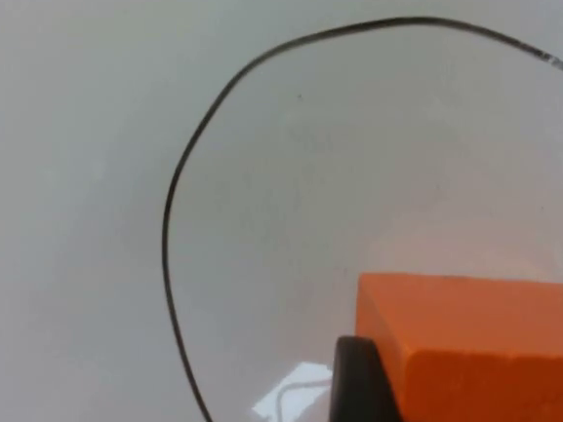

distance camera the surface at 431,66 5.4 inches from the camera.
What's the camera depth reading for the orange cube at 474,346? Roughly 3.6 inches.
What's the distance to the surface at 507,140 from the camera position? Close to 5.4 inches.
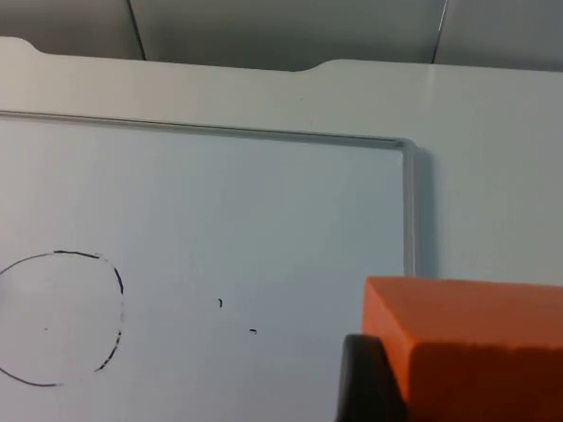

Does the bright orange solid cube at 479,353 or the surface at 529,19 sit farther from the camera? The surface at 529,19 is further.
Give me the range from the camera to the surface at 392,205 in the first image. I'd say 5.5 inches.
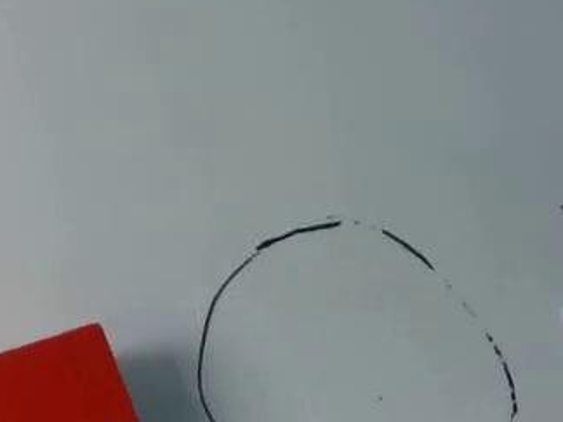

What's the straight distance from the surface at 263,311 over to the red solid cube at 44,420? My estimate is 5.1 inches.
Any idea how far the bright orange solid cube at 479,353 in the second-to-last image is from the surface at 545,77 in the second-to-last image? Straight line: 27.3 inches.
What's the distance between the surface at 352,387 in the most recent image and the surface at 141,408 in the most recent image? Around 3.6 inches.
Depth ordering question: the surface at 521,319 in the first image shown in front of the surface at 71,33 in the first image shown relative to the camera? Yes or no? yes
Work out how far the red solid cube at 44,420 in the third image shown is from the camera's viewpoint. Its depth is about 13.2 inches.
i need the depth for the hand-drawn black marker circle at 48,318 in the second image Depth: 20.4 inches.
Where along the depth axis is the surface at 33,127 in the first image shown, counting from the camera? I'd estimate 5.6 inches.
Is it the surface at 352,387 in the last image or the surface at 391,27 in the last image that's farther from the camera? the surface at 391,27 in the last image
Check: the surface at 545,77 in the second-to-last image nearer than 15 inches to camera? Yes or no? no
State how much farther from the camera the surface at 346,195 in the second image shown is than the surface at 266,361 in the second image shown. Roughly 4.0 inches.
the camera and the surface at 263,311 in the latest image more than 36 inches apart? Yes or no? no
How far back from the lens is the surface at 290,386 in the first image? Depth: 5.7 inches.
